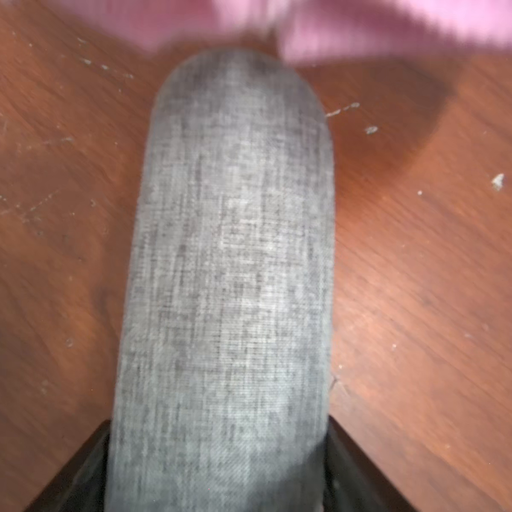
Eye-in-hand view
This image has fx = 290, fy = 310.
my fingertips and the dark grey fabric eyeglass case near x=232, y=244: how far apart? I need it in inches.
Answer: 2.3 in.
